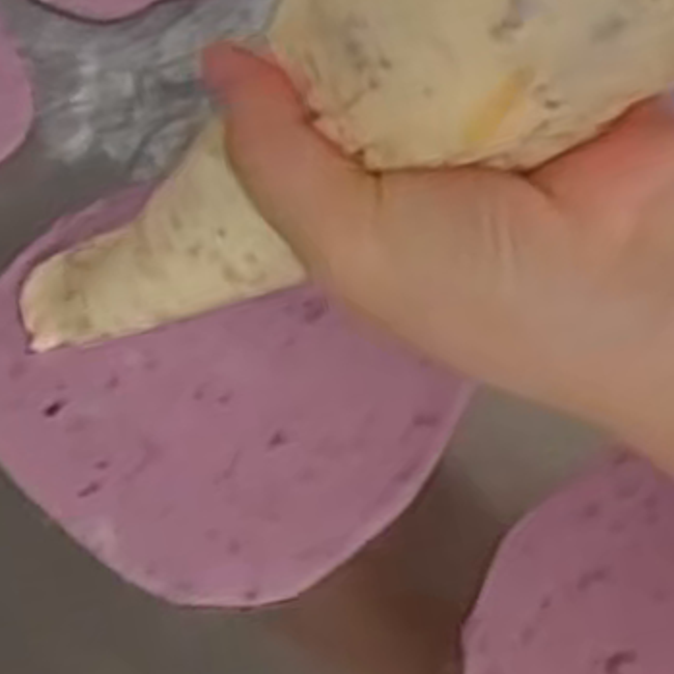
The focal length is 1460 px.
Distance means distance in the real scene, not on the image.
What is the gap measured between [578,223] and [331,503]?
0.138m

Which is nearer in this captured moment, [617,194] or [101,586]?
[617,194]

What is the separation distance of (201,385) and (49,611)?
0.252 ft

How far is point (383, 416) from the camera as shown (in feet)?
1.357

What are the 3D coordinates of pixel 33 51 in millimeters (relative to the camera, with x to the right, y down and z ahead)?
(-101, -95, 479)

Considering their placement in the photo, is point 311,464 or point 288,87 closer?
point 288,87

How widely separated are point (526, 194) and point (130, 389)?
16.0 cm

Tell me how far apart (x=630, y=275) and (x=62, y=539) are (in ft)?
0.592

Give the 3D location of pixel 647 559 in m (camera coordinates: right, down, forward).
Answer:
(0.084, 0.060, 0.403)

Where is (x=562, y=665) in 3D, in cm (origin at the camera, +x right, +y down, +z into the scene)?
(5.8, 8.5, 38.2)

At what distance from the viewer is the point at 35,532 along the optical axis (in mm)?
390

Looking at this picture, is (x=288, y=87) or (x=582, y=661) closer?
(x=288, y=87)

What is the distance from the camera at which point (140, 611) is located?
0.385 metres

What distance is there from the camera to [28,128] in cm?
46.2

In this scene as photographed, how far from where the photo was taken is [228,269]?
0.333 m

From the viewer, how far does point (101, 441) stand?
1.319ft

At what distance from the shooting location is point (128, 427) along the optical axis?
405mm

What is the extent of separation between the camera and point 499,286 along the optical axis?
0.955 feet

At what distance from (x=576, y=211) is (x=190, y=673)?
0.169 meters

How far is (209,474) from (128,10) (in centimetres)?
17.9

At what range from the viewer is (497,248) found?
29.1 cm
